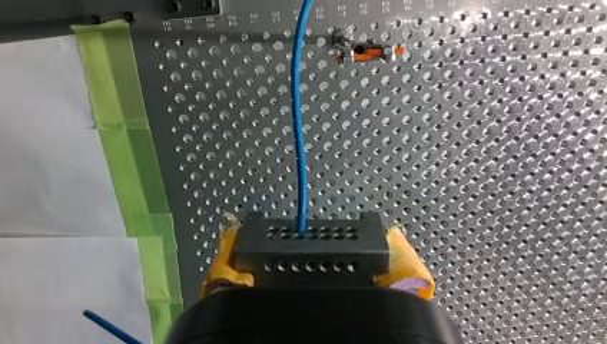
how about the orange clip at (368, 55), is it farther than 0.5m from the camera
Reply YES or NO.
NO.

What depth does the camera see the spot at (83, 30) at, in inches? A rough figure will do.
15in.

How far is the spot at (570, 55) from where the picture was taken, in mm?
412mm.

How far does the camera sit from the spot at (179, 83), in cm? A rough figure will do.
41cm.

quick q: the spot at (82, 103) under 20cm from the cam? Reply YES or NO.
NO.

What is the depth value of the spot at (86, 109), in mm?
419mm.

